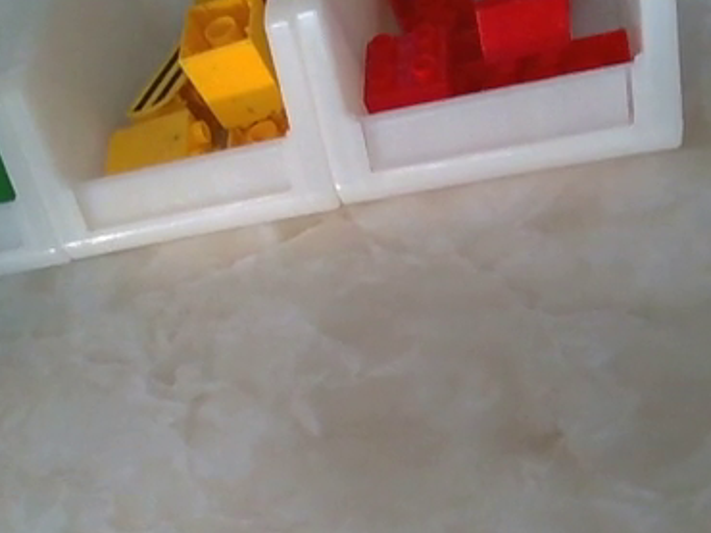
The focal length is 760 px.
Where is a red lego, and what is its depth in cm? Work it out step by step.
Position in the image: (412, 64)
Opposite edges: (365, 76), (450, 58)
Apparent size = √((450 - 365)² + (76 - 58)²) = 87 px
Actual size ≈ 3.2 cm
Distance = focal length × actual size / apparent size = 760 × 3.2 / 87 = 28.0 cm
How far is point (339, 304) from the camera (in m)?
0.294
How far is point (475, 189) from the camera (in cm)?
29.8
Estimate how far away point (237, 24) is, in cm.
30.9
